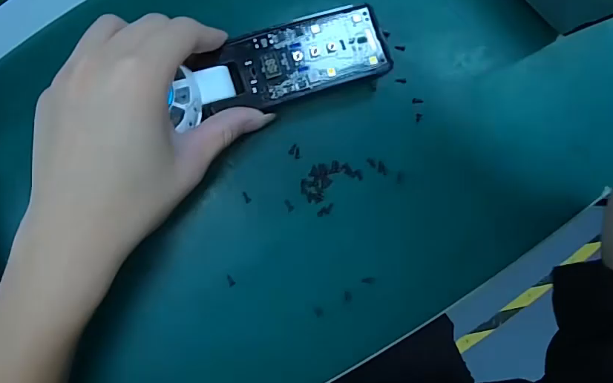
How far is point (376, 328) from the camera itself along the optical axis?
11.17 inches

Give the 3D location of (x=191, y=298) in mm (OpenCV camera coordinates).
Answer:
(-72, 66, 272)

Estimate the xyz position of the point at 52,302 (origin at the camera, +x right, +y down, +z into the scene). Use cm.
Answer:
(-10.9, 4.6, 16.8)

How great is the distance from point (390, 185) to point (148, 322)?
0.18 m

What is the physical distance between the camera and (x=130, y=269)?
266 mm

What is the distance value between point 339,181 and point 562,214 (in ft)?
0.56

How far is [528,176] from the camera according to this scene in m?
0.29

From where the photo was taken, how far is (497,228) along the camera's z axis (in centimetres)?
29.2

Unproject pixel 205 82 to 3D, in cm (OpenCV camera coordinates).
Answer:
(-5.6, -5.9, 24.2)

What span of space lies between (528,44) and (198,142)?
0.799 feet

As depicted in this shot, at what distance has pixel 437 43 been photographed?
286 mm

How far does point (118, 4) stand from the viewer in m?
0.27

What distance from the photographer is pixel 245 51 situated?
0.811ft

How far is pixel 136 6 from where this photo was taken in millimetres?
270

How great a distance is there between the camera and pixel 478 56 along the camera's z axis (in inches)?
11.46
